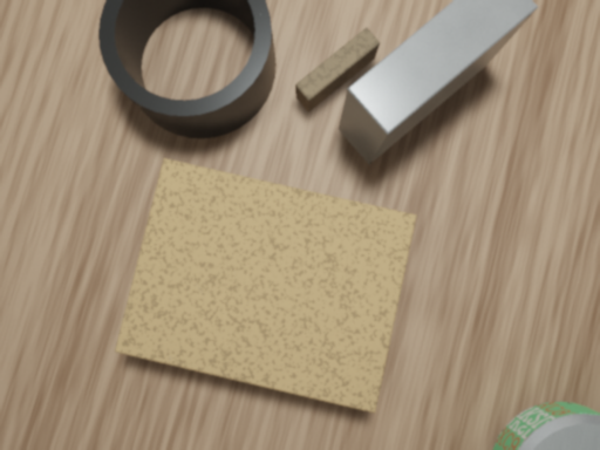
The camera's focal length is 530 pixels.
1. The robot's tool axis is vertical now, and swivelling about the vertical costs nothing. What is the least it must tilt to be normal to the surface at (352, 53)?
1 deg
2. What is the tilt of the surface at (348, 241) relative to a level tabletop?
0 deg
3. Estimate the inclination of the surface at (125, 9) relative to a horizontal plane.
89 deg
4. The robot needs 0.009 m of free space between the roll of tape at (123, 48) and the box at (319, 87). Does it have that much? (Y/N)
Y
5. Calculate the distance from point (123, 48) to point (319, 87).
0.113 m
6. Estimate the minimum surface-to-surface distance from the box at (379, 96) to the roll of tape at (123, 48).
0.048 m
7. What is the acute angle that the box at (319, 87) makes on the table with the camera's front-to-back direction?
55 deg
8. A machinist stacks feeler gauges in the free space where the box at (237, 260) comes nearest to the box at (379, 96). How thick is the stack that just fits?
0.029 m
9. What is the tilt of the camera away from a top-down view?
5 deg
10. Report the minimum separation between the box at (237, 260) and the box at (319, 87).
0.052 m
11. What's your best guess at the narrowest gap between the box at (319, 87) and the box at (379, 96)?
0.019 m
